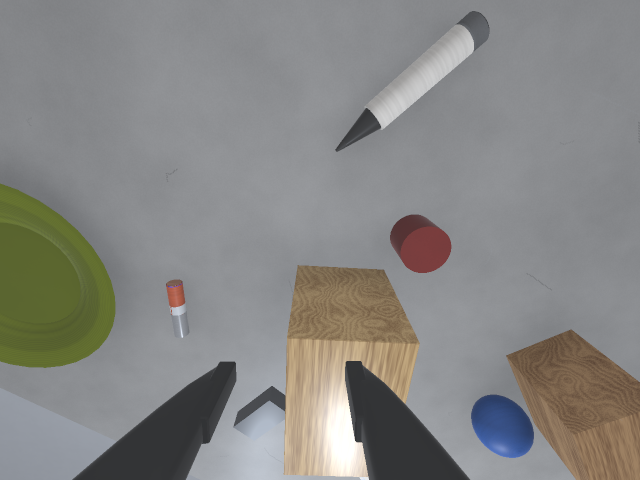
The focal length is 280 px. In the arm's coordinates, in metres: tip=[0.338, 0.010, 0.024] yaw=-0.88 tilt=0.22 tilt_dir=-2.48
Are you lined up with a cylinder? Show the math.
Cylinder: pixel (420, 243)
Where the gripper would land: (293, 348)
Offset right in the picture ≈ 0.071 m
Offset up in the picture ≈ 0.033 m
Picture right, in the arm's axes = (cos(yaw), sin(yaw)) = (cos(-0.88), sin(-0.88)) = (0.637, -0.771)
Picture up, in the arm's axes = (-sin(yaw), cos(yaw)) = (0.771, 0.637)
Move = offset right * picture right + offset up * picture up = 0.071 * (0.637, -0.771) + 0.033 * (0.771, 0.637) = (0.071, -0.034) m
Target = tip + move = (0.338, 0.010) + (0.071, -0.034) = (0.409, -0.024) m
Distance to move = sqrt(0.071^2 + (-0.034)^2) = 0.079 m
Lined up (within 0.02 m)? 0.079 >= 0.02, so no
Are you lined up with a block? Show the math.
Block: pixel (319, 352)
Where the gripper would land: (293, 348)
Offset right in the picture ≈ 0.012 m
Offset up in the picture ≈ -0.002 m
Picture right, in the arm's axes = (cos(yaw), sin(yaw)) = (cos(-0.88), sin(-0.88)) = (0.637, -0.771)
Picture up, in the arm's axes = (-sin(yaw), cos(yaw)) = (0.771, 0.637)
Move = offset right * picture right + offset up * picture up = 0.012 * (0.637, -0.771) + (-0.002) * (0.771, 0.637) = (0.006, -0.011) m
Target = tip + move = (0.338, 0.010) + (0.006, -0.011) = (0.344, -0.001) m
Distance to move = sqrt(0.006^2 + (-0.011)^2) = 0.013 m
Lined up (within 0.02 m)? 0.013 < 0.02, so yes
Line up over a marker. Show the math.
Marker: pixel (420, 76)
Where the gripper would land: (293, 348)
Offset right in the picture ≈ 0.063 m
Offset up in the picture ≈ 0.120 m
Picture right, in the arm's axes = (cos(yaw), sin(yaw)) = (cos(-0.88), sin(-0.88)) = (0.637, -0.771)
Picture up, in the arm's axes = (-sin(yaw), cos(yaw)) = (0.771, 0.637)
Move = offset right * picture right + offset up * picture up = 0.063 * (0.637, -0.771) + 0.120 * (0.771, 0.637) = (0.133, 0.028) m
Target = tip + move = (0.338, 0.010) + (0.133, 0.028) = (0.471, 0.038) m
Distance to move = sqrt(0.133^2 + 0.028^2) = 0.136 m
Lined up before the move (within 0.02 m)? 0.136 >= 0.02, so no
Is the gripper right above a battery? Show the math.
Battery: pixel (177, 308)
Where the gripper would land: (293, 348)
Offset right in the picture ≈ -0.088 m
Offset up in the picture ≈ -0.023 m, after correcting for the viewing angle (in raw pixels, the point is above the landing spot)
Picture right, in the arm's axes = (cos(yaw), sin(yaw)) = (cos(-0.88), sin(-0.88)) = (0.637, -0.771)
Picture up, in the arm's axes = (-sin(yaw), cos(yaw)) = (0.771, 0.637)
Move = offset right * picture right + offset up * picture up = -0.088 * (0.637, -0.771) + (-0.023) * (0.771, 0.637) = (-0.074, 0.053) m
Target = tip + move = (0.338, 0.010) + (-0.074, 0.053) = (0.264, 0.063) m
Distance to move = sqrt((-0.074)^2 + 0.053^2) = 0.091 m
Lined up (within 0.02 m)? 0.091 >= 0.02, so no
